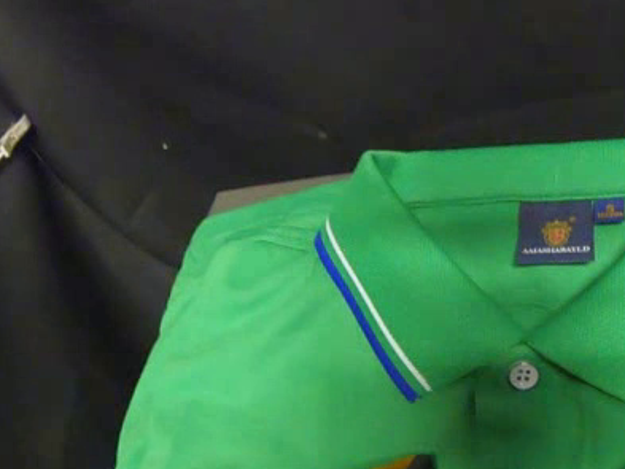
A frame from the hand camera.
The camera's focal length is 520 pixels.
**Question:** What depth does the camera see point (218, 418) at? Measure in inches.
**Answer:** 7.6 inches

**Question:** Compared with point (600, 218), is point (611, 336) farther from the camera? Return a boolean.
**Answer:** False

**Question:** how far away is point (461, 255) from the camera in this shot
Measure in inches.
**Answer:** 7.4 inches

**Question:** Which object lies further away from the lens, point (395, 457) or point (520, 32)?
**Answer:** Point (520, 32)

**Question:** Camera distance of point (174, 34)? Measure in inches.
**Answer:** 27.1 inches

